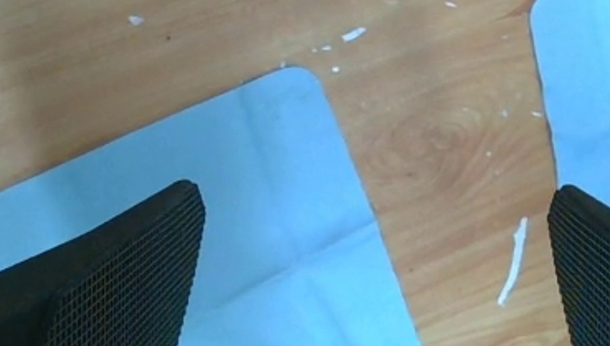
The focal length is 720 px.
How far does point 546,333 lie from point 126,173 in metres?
0.171

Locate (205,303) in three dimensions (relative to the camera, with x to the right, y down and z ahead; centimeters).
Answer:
(-3.1, 4.1, 23.7)

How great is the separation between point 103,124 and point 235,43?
0.154ft

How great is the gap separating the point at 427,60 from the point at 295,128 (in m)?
0.053

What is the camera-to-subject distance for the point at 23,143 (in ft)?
0.703

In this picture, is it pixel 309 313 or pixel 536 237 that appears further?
pixel 536 237

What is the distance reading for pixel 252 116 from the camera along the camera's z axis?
232 mm

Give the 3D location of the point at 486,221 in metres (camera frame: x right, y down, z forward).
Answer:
(0.068, 0.018, 0.263)

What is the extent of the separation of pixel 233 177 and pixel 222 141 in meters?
0.012

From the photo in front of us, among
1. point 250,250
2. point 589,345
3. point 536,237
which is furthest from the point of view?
point 536,237

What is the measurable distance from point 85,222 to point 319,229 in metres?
0.074

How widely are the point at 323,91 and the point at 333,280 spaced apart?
64 mm

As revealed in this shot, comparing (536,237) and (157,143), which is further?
(536,237)

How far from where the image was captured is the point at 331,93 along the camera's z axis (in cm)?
23.9

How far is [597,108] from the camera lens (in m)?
0.271

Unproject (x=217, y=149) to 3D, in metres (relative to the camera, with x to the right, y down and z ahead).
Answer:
(-0.027, -0.008, 0.230)

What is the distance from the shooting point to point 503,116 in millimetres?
259

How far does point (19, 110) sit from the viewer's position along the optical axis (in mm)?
213

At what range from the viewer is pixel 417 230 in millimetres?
256

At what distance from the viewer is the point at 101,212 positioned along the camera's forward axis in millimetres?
223

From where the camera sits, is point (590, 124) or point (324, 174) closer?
point (324, 174)

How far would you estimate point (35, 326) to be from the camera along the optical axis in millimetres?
84

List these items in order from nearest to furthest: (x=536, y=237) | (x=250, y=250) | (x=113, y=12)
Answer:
(x=113, y=12) < (x=250, y=250) < (x=536, y=237)
